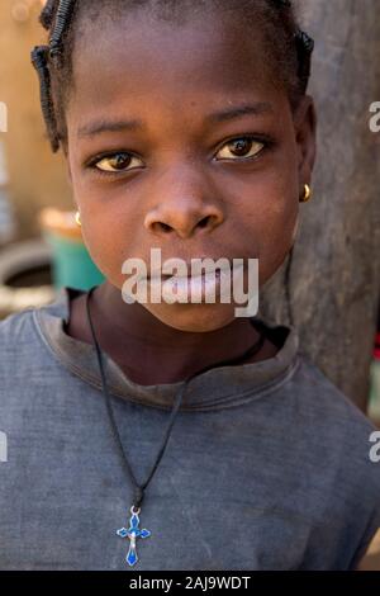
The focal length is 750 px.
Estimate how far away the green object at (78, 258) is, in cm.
104.5
